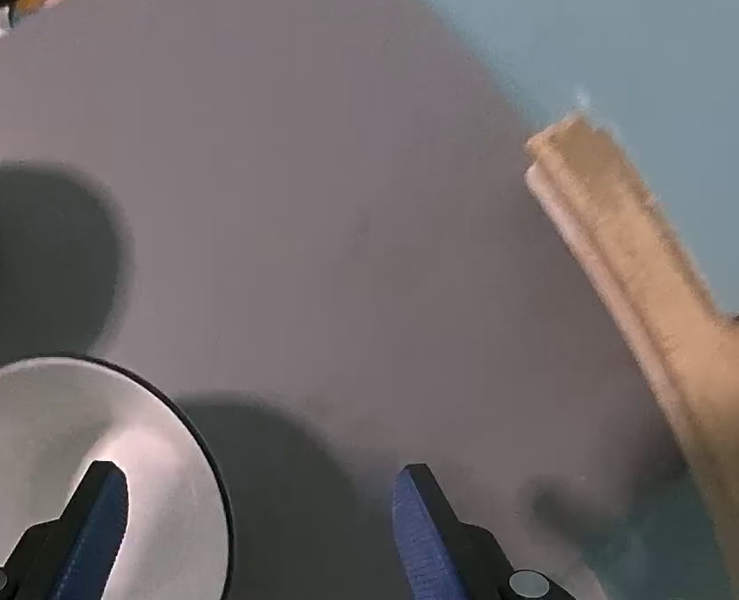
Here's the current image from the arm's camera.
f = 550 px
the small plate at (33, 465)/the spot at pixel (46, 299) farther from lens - The spot at pixel (46, 299).
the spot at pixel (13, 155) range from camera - 219 millimeters.
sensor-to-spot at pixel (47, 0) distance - 710 millimeters.
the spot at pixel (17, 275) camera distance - 206 millimeters.
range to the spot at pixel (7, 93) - 228 millimeters.
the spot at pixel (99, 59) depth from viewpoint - 237 millimeters.
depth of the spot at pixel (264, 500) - 196 millimeters.
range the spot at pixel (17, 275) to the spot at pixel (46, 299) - 20 millimeters.
